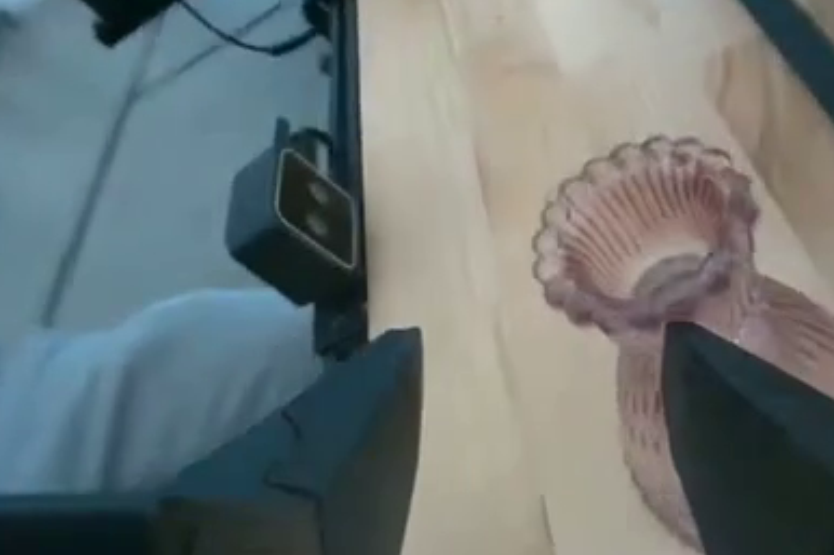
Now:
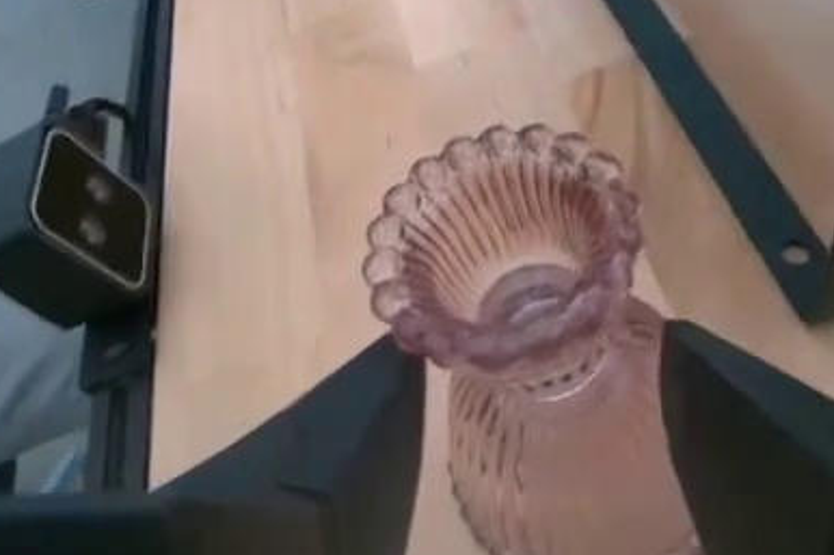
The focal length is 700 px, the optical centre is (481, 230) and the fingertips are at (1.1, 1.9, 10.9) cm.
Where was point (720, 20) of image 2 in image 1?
out of view
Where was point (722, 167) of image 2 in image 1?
out of view
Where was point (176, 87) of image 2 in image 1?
[365, 114]
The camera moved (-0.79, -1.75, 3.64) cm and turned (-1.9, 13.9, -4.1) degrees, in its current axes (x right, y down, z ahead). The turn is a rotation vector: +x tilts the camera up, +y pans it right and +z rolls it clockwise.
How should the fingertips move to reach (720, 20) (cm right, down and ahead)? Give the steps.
Same point in image 1: out of view, so can't triangulate
Depth: about 23.4 cm
Right of the camera = (x - centre x) * depth / focal length = (720 - 481) * 23.4 / 700 = 8.0 cm
Down from the camera = (y - centre y) * depth / focal length = (20 - 230) * 23.4 / 700 = -7.0 cm
Offset = (right, down, depth) - fingertips = (8.0, -7.0, 23.4) - (1.1, 1.9, 10.9) = (6.9, -8.9, 12.5) cm
Is that point where the fingertips would close? no
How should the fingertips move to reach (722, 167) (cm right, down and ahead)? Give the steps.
Same point in image 1: out of view, so can't triangulate
Depth: about 20.0 cm
Right of the camera = (x - centre x) * depth / focal length = (722 - 481) * 20.0 / 700 = 6.9 cm
Down from the camera = (y - centre y) * depth / focal length = (167 - 230) * 20.0 / 700 = -1.8 cm
Offset = (right, down, depth) - fingertips = (6.9, -1.8, 20.0) - (1.1, 1.9, 10.9) = (5.8, -3.7, 9.1) cm
Is that point where the fingertips would close? no
